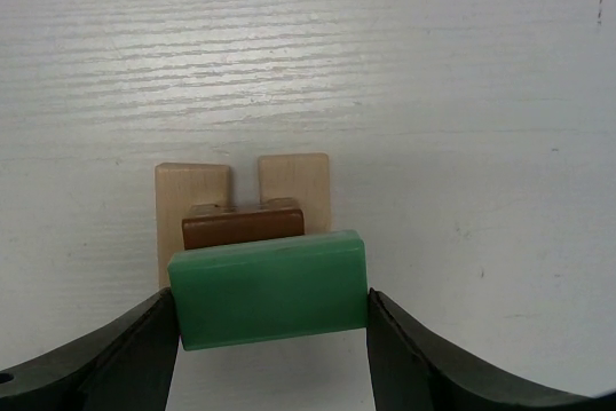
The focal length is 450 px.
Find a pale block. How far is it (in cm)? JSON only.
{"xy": [297, 175], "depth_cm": 18.9}
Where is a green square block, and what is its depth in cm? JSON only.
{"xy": [255, 291], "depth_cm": 13.8}
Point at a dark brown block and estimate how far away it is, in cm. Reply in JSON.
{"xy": [210, 224], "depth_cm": 16.1}
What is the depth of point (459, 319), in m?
0.230
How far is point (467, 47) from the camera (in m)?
0.196
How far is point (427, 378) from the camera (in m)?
0.083
